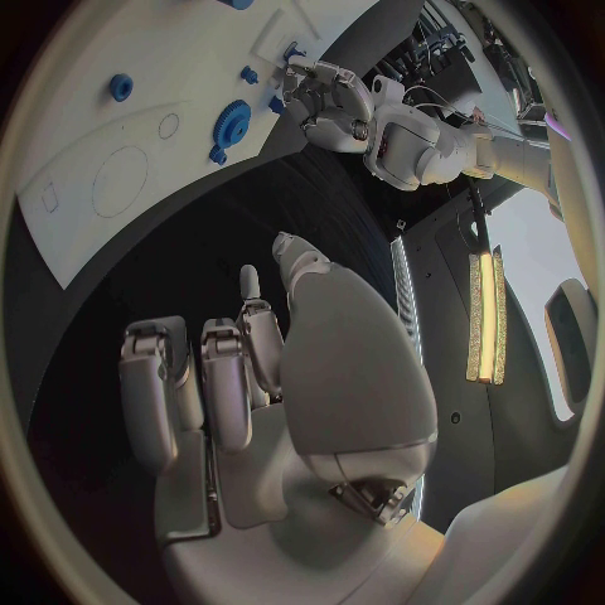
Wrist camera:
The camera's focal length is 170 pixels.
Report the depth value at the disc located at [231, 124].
0.17 meters.
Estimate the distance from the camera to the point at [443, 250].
1.51 meters.
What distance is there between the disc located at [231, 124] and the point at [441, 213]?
2.64 meters.
